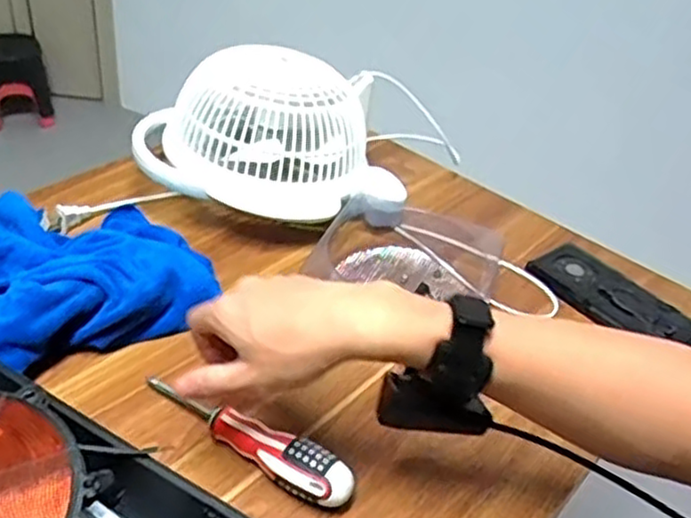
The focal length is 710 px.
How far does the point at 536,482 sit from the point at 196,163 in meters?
0.440

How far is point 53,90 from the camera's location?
2.631m

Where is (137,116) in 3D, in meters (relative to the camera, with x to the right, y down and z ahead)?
(-0.739, -0.505, 2.525)

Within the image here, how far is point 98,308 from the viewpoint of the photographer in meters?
0.580

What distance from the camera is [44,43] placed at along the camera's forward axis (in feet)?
8.427

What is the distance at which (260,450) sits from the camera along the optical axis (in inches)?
19.65

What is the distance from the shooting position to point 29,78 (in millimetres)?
2472

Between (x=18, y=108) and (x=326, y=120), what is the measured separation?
197.4cm

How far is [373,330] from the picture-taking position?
41.1 centimetres

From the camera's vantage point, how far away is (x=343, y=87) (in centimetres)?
78.6

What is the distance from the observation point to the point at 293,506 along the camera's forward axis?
1.610 ft

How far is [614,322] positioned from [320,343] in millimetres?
379

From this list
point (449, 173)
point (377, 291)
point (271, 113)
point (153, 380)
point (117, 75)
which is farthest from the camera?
point (117, 75)

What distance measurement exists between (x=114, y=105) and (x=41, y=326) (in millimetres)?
2176

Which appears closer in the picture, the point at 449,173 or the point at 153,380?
the point at 153,380

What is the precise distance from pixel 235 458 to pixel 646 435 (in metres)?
0.280

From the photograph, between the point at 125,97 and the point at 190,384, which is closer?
the point at 190,384

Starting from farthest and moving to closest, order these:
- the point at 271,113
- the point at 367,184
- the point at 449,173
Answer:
the point at 449,173, the point at 367,184, the point at 271,113

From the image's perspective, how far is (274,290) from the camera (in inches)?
17.86

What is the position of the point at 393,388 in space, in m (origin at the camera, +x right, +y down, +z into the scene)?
(0.031, 0.083, 0.454)

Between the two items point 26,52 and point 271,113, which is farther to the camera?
point 26,52

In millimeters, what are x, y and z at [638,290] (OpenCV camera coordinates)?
(292, 31, 712)

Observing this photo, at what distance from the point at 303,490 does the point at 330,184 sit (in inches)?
14.01
